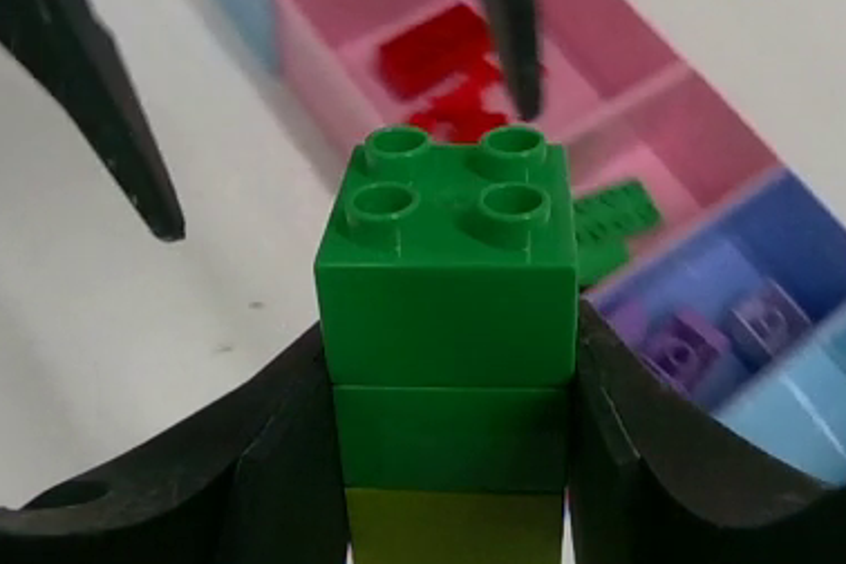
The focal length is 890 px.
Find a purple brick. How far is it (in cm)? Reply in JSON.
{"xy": [766, 321], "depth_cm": 46.6}
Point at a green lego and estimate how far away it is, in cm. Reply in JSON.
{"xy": [448, 287], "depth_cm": 10.7}
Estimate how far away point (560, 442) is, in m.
0.120
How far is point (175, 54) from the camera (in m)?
0.509
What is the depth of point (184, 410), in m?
0.414
